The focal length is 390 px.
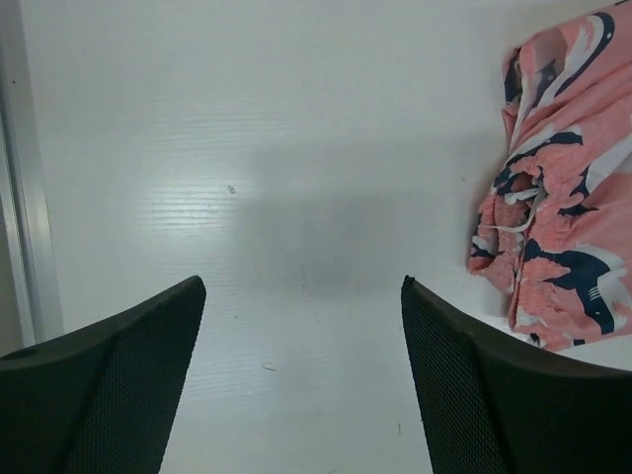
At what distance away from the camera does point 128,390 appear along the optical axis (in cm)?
9.0

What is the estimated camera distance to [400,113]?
0.353 metres

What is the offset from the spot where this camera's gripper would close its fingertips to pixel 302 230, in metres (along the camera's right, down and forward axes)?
(-0.006, -0.026, 0.205)

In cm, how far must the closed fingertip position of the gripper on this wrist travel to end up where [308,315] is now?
22.1

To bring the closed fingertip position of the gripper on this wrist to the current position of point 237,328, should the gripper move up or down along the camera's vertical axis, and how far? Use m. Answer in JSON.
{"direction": "down", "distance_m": 0.064}

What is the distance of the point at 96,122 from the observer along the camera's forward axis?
324 mm

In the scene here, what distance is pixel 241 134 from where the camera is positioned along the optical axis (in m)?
0.339

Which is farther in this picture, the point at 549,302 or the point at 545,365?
the point at 549,302

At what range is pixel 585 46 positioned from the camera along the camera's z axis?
0.303 m

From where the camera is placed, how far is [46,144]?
0.321 m

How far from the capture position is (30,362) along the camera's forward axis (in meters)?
0.068

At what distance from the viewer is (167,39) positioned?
323mm

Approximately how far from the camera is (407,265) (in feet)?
1.213

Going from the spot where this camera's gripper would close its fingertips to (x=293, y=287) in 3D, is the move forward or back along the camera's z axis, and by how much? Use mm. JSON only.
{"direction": "forward", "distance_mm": 209}

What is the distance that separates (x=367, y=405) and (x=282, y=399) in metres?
0.084

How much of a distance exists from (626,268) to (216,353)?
0.379 metres

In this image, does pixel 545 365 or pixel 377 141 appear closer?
pixel 545 365

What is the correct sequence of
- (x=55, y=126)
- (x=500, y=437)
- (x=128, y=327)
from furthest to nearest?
(x=55, y=126) > (x=128, y=327) > (x=500, y=437)

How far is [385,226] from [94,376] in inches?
12.18

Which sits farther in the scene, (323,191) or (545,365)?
(323,191)

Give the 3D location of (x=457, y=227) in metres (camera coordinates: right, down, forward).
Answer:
(0.136, -0.013, 0.372)

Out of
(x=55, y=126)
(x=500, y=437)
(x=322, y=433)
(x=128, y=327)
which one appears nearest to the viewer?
(x=500, y=437)

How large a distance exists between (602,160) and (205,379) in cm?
40.9

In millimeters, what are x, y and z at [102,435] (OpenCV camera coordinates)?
(-44, 40, 79)

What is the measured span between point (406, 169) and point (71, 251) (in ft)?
1.004

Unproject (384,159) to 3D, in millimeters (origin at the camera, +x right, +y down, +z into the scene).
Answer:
(63, -74, 356)

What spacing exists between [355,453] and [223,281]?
0.714ft
